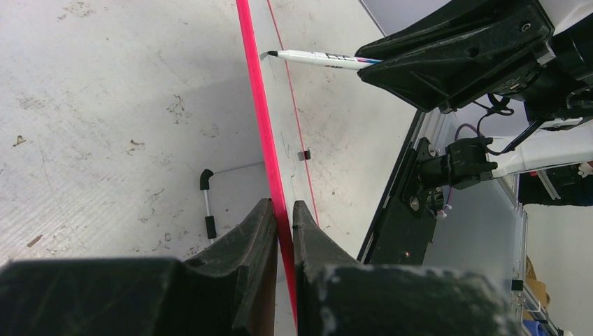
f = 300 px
1. Depth reading at the spot at <191, 217>? In millimetres, please.
350
2. In this image, which is closer: the spot at <85, 288> or the spot at <588, 220>?
spot at <85, 288>
3. What is the distance between the spot at <85, 288> and the spot at <496, 263>, measured point to point? In millimetres, please.
975
4. Need to know if the spot at <561, 250> is further from the camera than the spot at <496, 263>. (yes/no)
yes
5. So how far away from us is the spot at <389, 40> in this picture? In millimetres, please.
239
6. depth from camera for the spot at <445, 121>
In millimetres, please.
796
7. Measure the spot at <561, 250> to the spot at <389, 40>, straight line. In millimetres, please.
2455
